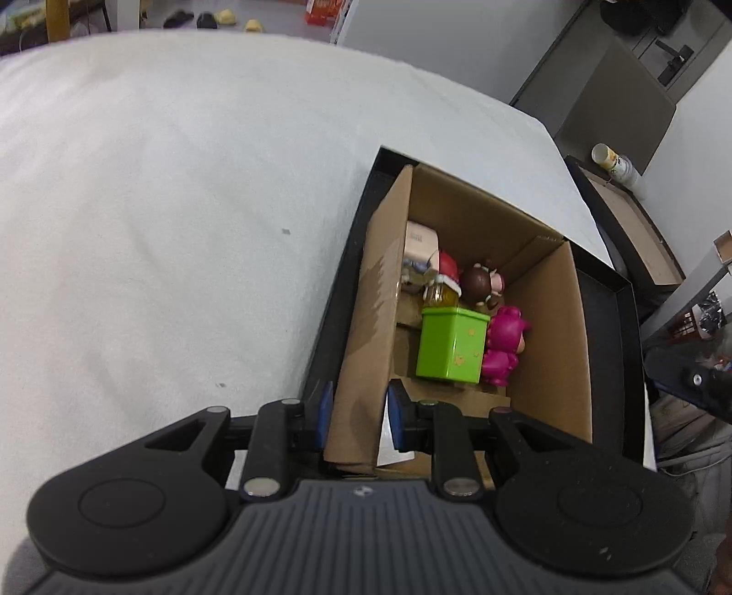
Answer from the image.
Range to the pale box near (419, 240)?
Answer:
around 247mm
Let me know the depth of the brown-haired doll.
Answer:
around 274mm
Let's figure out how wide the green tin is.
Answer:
around 46mm
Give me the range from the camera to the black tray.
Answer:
around 368mm
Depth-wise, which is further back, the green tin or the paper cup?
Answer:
the paper cup
